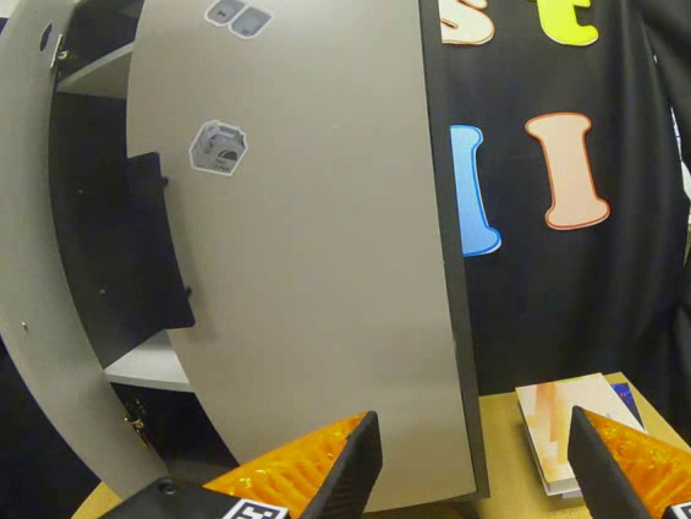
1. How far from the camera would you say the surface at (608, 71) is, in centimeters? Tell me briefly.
The surface at (608, 71) has a depth from the camera of 72 cm.
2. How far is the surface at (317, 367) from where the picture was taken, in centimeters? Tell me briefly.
The camera is separated from the surface at (317, 367) by 35 cm.
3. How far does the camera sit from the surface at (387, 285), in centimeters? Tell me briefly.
The surface at (387, 285) sits 32 cm from the camera.
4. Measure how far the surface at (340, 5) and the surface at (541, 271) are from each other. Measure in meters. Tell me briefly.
distance from the surface at (340, 5) to the surface at (541, 271) is roughly 0.75 m
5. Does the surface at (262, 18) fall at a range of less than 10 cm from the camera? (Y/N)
N
